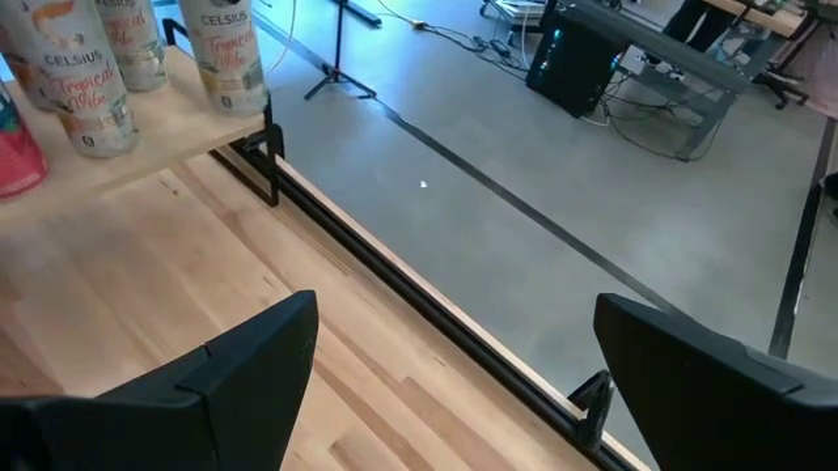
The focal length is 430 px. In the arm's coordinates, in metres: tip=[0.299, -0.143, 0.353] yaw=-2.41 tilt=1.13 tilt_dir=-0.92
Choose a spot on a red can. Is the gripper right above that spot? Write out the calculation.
Red can: pixel (21, 156)
Where the gripper would land: below the image
Error right in the image ~ -0.312 m
Error up in the image ~ 0.213 m
Image right, in the arm's axes = (cos(yaw), sin(yaw)) = (cos(-2.41), sin(-2.41)) = (-0.744, -0.668)
Image up, in the arm's axes = (-sin(yaw), cos(yaw)) = (0.668, -0.744)
Move = error right * image right + error up * image up = -0.312 * (-0.744, -0.668) + 0.213 * (0.668, -0.744) = (0.374, 0.050) m
Target = tip + move = (0.299, -0.143) + (0.374, 0.050) = (0.673, -0.093) m
Length of the move = sqrt(0.374**2 + 0.050**2) = 0.377 m
Lined up (within 0.02 m)? 0.377 >= 0.02, so no
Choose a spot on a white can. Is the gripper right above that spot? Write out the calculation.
White can: pixel (219, 24)
Where the gripper would land: below the image
Error right in the image ~ -0.178 m
Error up in the image ~ 0.312 m
Image right, in the arm's axes = (cos(yaw), sin(yaw)) = (cos(-2.41), sin(-2.41)) = (-0.744, -0.668)
Image up, in the arm's axes = (-sin(yaw), cos(yaw)) = (0.668, -0.744)
Move = error right * image right + error up * image up = -0.178 * (-0.744, -0.668) + 0.312 * (0.668, -0.744) = (0.341, -0.113) m
Target = tip + move = (0.299, -0.143) + (0.341, -0.113) = (0.640, -0.256) m
Length of the move = sqrt(0.341**2 + (-0.113)**2) = 0.359 m
Lined up (within 0.02 m)? 0.359 >= 0.02, so no
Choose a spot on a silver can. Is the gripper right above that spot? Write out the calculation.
Silver can: pixel (73, 59)
Where the gripper would land: below the image
Error right in the image ~ -0.278 m
Error up in the image ~ 0.265 m
Image right, in the arm's axes = (cos(yaw), sin(yaw)) = (cos(-2.41), sin(-2.41)) = (-0.744, -0.668)
Image up, in the arm's axes = (-sin(yaw), cos(yaw)) = (0.668, -0.744)
Move = error right * image right + error up * image up = -0.278 * (-0.744, -0.668) + 0.265 * (0.668, -0.744) = (0.384, -0.011) m
Target = tip + move = (0.299, -0.143) + (0.384, -0.011) = (0.683, -0.154) m
Length of the move = sqrt(0.384**2 + (-0.011)**2) = 0.384 m
Lined up (within 0.02 m)? 0.384 >= 0.02, so no
